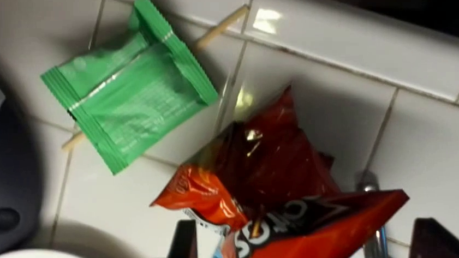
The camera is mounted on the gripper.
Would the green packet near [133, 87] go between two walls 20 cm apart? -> Yes
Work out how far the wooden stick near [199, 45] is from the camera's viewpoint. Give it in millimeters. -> Approx. 289 mm
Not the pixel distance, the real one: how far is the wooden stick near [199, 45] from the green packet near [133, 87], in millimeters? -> Approx. 56 mm
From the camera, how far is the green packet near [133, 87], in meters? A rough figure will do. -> Approx. 0.28 m
